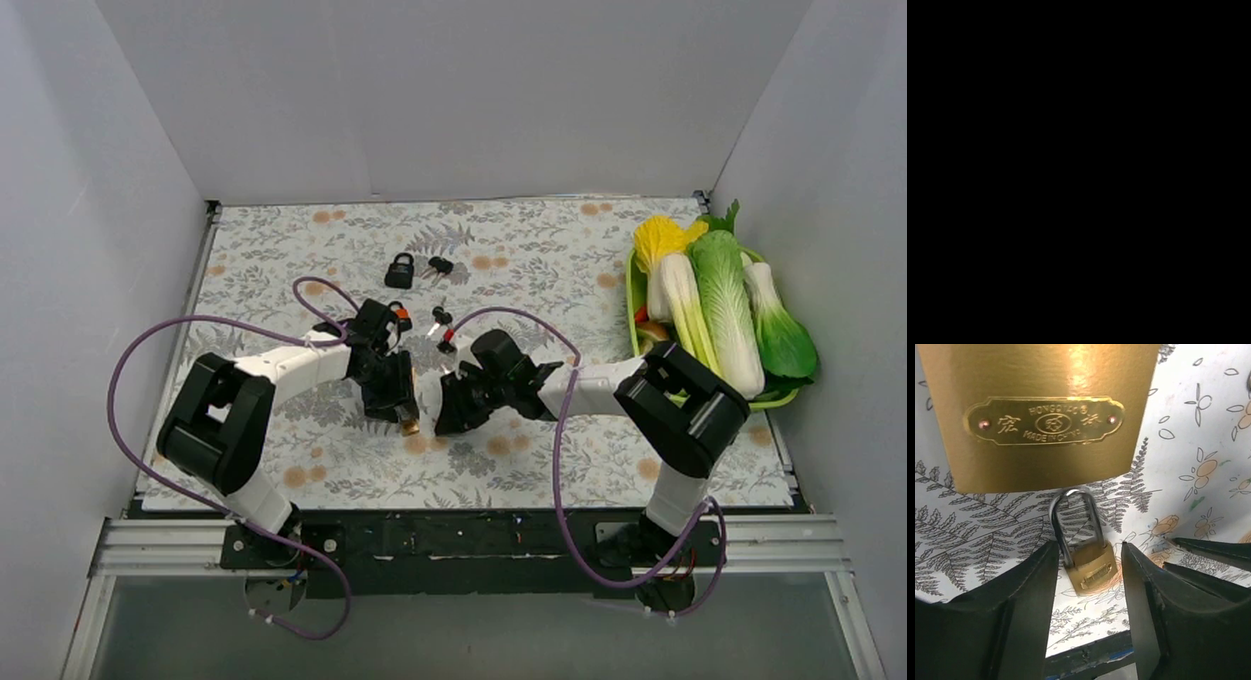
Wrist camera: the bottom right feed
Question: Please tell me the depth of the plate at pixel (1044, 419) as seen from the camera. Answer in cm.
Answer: Approximately 8.2 centimetres.

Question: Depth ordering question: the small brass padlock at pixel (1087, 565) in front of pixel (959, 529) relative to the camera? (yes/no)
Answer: no

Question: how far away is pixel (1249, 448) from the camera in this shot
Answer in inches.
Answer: 5.9 inches, roughly.

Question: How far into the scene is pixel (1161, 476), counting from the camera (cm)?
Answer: Roughly 14.2 centimetres from the viewpoint.

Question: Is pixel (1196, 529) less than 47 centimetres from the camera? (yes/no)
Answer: yes

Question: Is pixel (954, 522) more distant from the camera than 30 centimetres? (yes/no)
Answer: no

